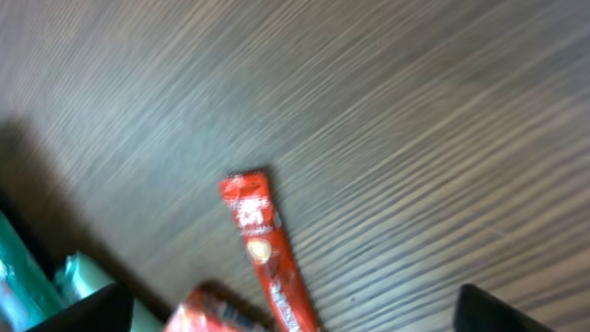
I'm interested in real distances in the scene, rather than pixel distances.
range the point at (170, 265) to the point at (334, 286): 125 mm.
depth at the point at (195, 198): 251 mm.
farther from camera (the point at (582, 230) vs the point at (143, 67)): The point at (143, 67).
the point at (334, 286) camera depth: 248 mm.
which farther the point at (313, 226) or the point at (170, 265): The point at (170, 265).
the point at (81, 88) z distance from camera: 244 mm.
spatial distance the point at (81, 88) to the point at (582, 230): 315 mm.
